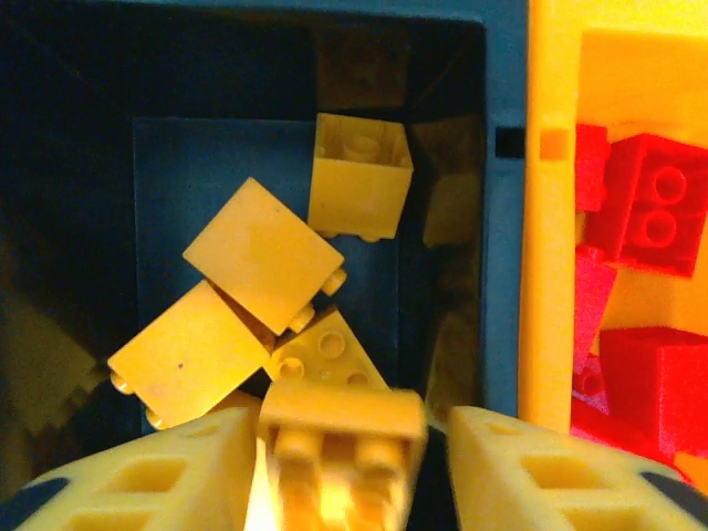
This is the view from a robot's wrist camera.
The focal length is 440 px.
**Using top-left origin pixel coordinates, which of the yellow lego at pixel 362,166 or the yellow brick at pixel 325,354 has the maximum vertical coordinate?
A. the yellow lego B. the yellow brick**
B

**Which side of the yellow brick at pixel 325,354 is the midpoint between the yellow-orange lego at pixel 197,351 and the yellow brick at pixel 325,354, right or left?
A. left B. right**
A

**If the yellow-orange lego at pixel 197,351 stays put and the yellow lego at pixel 362,166 is nudged sideways toward it, is the yellow lego at pixel 362,166 nudged left or right?
A. right B. left**
B

**Reading the photo row by row from the top, which of the yellow lego at pixel 362,166 or the yellow-orange lego at pixel 197,351 would you reach first?
A. the yellow lego B. the yellow-orange lego**
A

